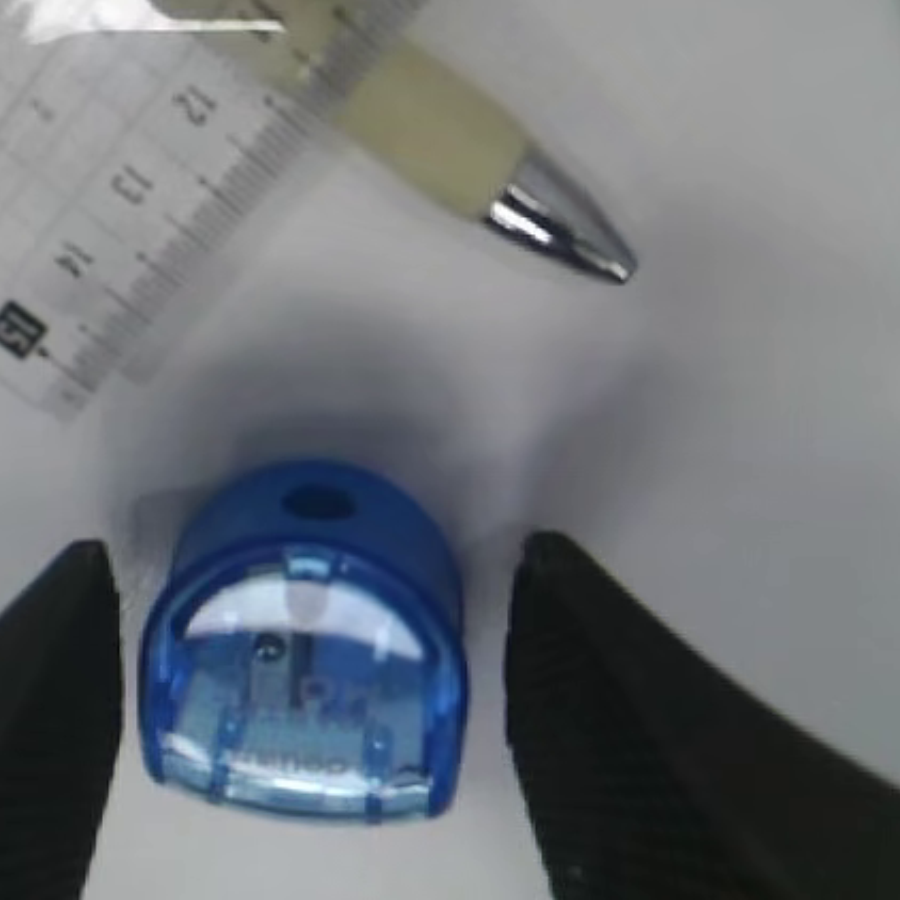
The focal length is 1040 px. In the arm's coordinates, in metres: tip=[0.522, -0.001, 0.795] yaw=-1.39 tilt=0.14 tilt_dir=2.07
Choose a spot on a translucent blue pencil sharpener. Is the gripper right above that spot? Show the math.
Translucent blue pencil sharpener: at (306, 651)
Spot straight below the gripper: (305, 567)
Offset right in the image: about 0.000 m
Offset up in the image: about -0.003 m
Image right, in the arm's axes = (cos(yaw), sin(yaw)) = (cos(-1.39), sin(-1.39)) = (0.180, -0.984)
Image up, in the arm's axes = (-sin(yaw), cos(yaw)) = (0.984, 0.180)
Move = offset right * image right + offset up * image up = 0.000 * (0.180, -0.984) + (-0.003) * (0.984, 0.180) = (-0.003, -0.001) m
New position = tip + move = (0.522, -0.001) + (-0.003, -0.001) = (0.519, -0.002) m
Distance to move = sqrt((-0.003)^2 + (-0.001)^2) = 0.003 m
Lined up (within 0.02 m)? 0.003 < 0.02, so yes
